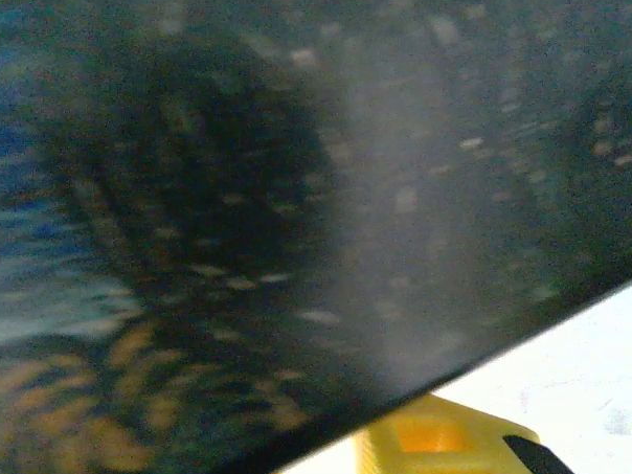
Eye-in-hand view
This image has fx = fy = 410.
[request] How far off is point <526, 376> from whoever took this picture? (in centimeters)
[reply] 16 centimeters, roughly.
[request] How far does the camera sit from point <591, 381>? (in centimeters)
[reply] Looks like 17 centimeters.
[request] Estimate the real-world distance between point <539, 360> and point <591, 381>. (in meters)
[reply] They're about 0.03 meters apart.
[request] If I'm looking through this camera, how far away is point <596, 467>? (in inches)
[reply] Close to 7 inches.
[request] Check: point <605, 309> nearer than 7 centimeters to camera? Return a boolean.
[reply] false
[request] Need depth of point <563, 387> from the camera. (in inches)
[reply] About 6 inches.
